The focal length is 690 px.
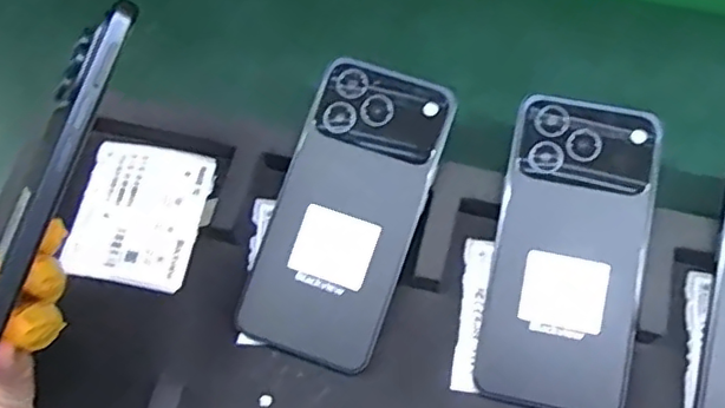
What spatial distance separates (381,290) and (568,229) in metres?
0.103

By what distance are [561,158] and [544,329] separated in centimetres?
9.0

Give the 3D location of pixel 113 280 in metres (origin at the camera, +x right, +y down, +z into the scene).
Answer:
(-0.138, 0.042, 0.383)

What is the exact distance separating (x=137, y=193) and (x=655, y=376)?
305mm

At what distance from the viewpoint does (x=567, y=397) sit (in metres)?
0.349

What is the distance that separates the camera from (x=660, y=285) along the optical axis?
1.164 ft

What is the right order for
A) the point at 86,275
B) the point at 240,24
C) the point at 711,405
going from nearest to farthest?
the point at 711,405
the point at 86,275
the point at 240,24

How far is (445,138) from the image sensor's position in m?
0.375

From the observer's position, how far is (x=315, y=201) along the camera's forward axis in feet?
1.229

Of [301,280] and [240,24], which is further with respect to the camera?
[240,24]

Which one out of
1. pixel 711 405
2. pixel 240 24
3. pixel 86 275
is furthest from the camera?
pixel 240 24

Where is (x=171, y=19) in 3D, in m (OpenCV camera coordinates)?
(-0.122, -0.118, 0.439)

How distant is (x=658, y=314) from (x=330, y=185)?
7.22 inches

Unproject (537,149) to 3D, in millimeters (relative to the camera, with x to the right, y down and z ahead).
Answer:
(94, -29, 368)

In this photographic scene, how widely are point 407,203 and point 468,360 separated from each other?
0.294 feet

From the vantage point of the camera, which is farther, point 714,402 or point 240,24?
point 240,24

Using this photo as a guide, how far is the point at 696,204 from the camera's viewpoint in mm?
377

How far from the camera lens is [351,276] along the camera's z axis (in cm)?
36.7

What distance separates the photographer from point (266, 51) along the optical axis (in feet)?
1.454

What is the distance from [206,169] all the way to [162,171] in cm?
2.6

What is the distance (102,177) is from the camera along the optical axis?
40.7 cm

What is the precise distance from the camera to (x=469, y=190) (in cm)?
37.5

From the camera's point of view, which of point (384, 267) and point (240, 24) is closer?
point (384, 267)
